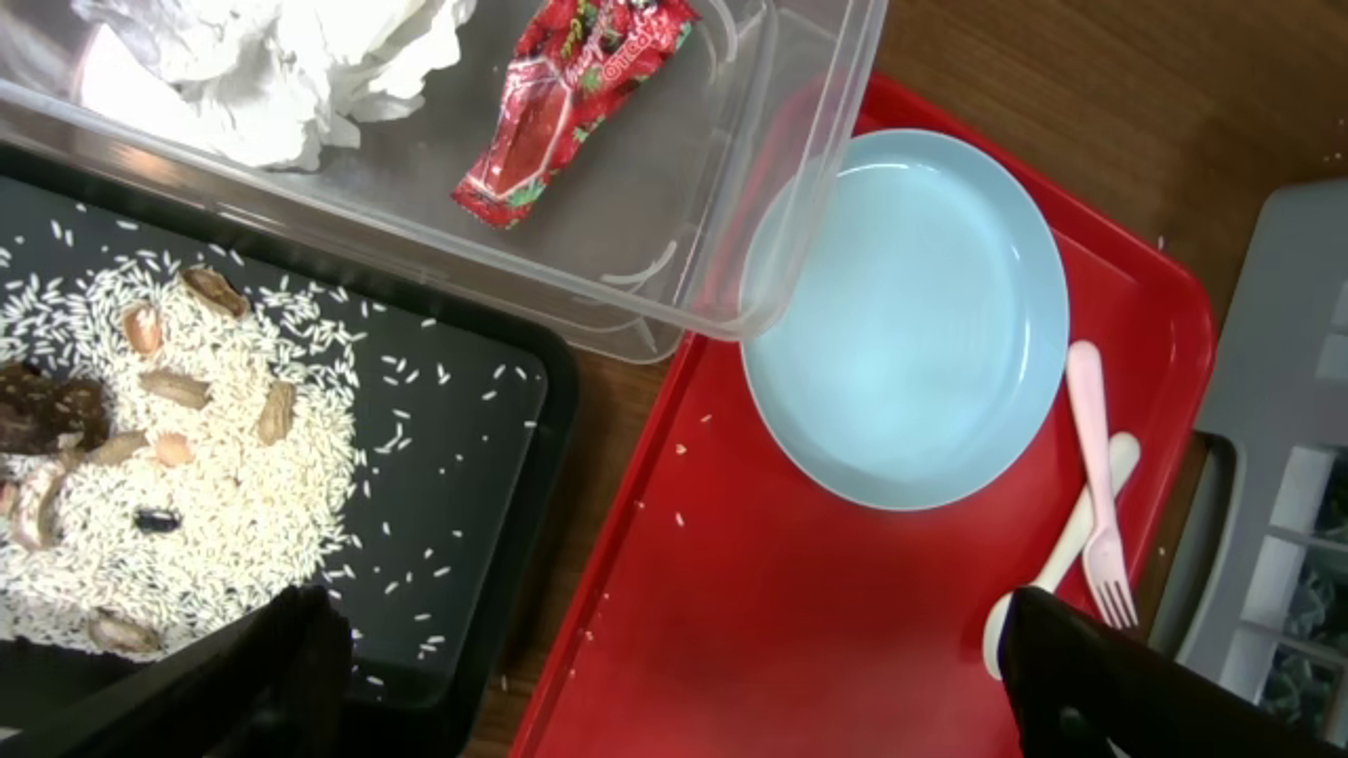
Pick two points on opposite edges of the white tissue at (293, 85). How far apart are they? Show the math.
Actual size: about 12.5 cm
Edges: (83, 85), (422, 85)
Size in the image = 422 - 83 = 339 px
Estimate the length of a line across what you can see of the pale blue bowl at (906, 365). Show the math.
Actual size: about 18.4 cm
Edges: (836, 494), (1004, 171)
Size in the image = sqrt((1004 - 836)^2 + (494 - 171)^2) = 364 px
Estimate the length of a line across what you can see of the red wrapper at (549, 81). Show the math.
Actual size: about 4.3 cm
Edges: (516, 51), (597, 125)
Size in the image = sqrt((597 - 516)^2 + (125 - 51)^2) = 110 px
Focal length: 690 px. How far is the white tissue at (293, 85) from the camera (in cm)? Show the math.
Distance = focal length * actual size / size in the image = 690 * 12.5 / 339 = 25.4 cm
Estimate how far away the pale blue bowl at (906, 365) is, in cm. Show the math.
Distance = focal length * actual size / size in the image = 690 * 18.4 / 364 = 34.9 cm
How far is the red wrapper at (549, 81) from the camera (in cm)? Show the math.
Distance = focal length * actual size / size in the image = 690 * 4.3 / 110 = 27.0 cm
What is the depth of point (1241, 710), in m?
0.061
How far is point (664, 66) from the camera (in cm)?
31.3
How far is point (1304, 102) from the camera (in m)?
0.431
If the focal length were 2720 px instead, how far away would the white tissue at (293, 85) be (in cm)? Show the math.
Distance = focal length * actual size / size in the image = 2720 * 12.5 / 339 = 100.3 cm
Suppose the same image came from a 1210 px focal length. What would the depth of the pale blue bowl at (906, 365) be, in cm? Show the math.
Distance = focal length * actual size / size in the image = 1210 * 18.4 / 364 = 61.2 cm
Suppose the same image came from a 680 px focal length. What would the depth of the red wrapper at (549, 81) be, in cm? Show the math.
Distance = focal length * actual size / size in the image = 680 * 4.3 / 110 = 26.6 cm
